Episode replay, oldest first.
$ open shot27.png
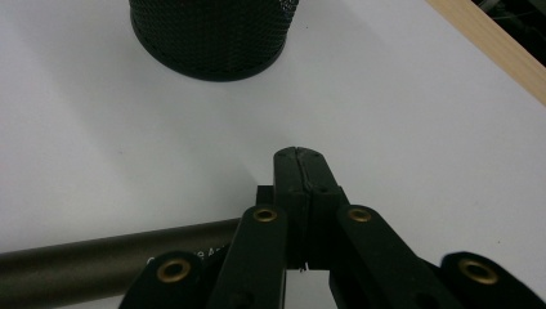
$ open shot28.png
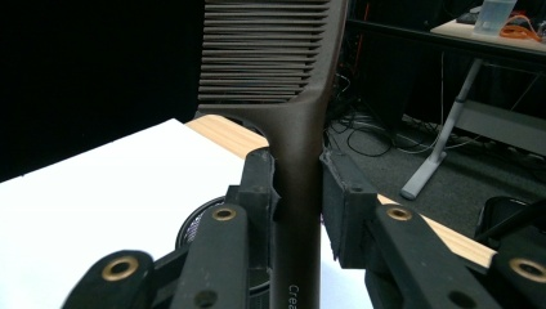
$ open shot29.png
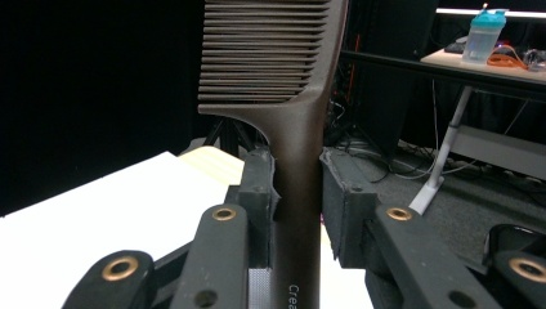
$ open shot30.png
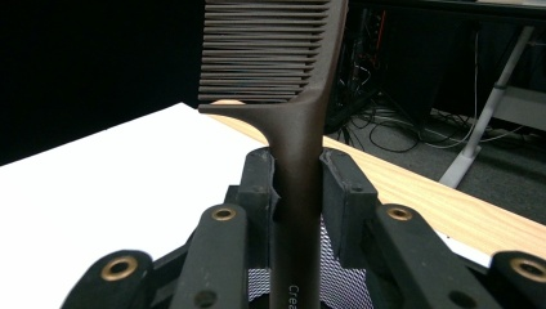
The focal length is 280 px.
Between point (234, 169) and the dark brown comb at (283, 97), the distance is two hundred thirty-four millimetres.
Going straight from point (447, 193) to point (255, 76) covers three hundred two millimetres.
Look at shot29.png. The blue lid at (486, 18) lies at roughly eight hundred sixty-nine millimetres from the camera.
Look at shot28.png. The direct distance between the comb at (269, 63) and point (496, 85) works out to one thousand eight hundred eighty-three millimetres.
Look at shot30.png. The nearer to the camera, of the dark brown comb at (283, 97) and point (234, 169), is the dark brown comb at (283, 97).
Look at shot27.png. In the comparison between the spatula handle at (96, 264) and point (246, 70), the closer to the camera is the spatula handle at (96, 264).
